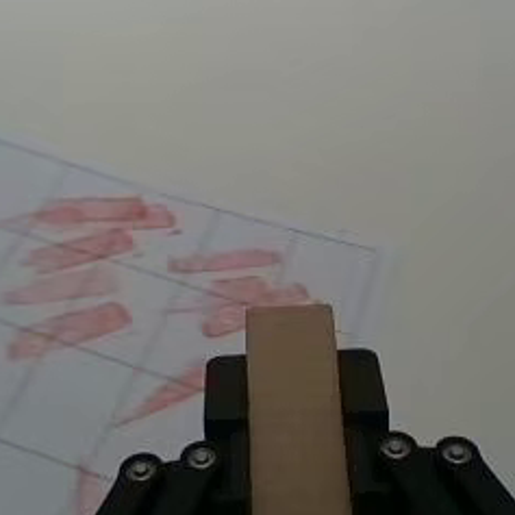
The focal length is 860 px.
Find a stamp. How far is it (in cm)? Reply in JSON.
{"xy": [296, 431], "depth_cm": 15.4}
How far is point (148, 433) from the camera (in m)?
0.279
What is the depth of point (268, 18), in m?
0.422
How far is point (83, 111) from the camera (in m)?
0.375
